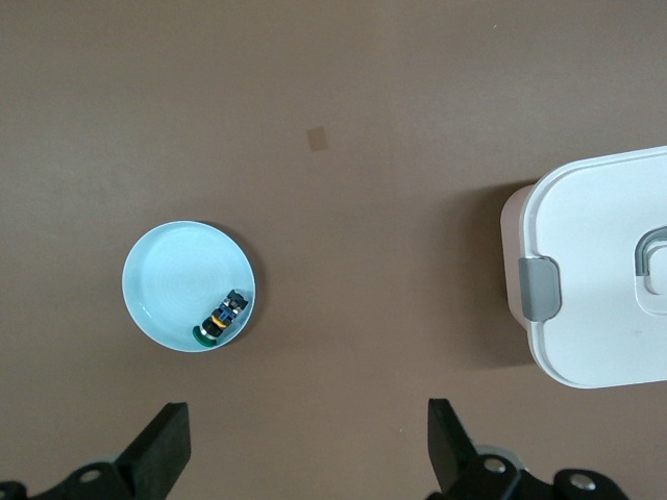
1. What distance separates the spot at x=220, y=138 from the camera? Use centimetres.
53.8
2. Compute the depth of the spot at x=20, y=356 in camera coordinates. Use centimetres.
59.8
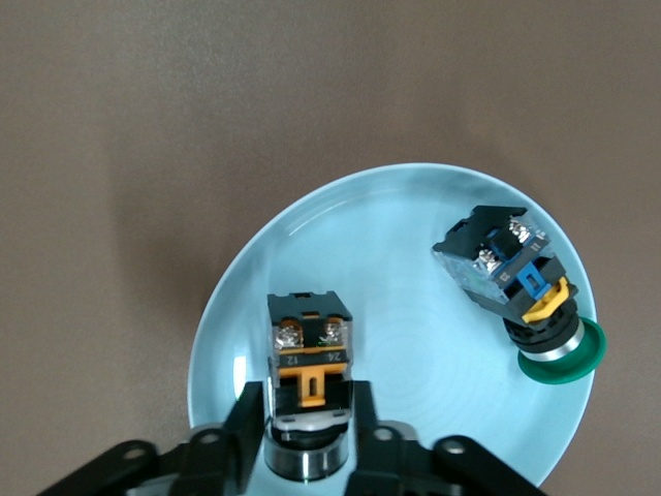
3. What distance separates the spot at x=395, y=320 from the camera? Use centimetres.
18.4
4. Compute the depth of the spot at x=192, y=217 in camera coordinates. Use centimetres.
16.0
